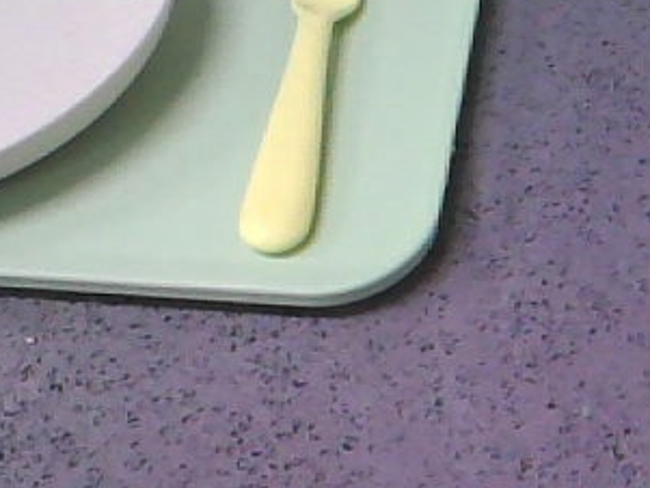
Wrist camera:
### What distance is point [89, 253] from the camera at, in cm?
33.7 cm

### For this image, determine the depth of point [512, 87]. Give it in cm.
36.1 cm

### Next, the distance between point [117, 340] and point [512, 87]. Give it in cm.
15.5 cm

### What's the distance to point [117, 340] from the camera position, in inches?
12.4 in

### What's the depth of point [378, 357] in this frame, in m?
0.297 m

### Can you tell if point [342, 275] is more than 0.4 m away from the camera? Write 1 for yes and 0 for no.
0

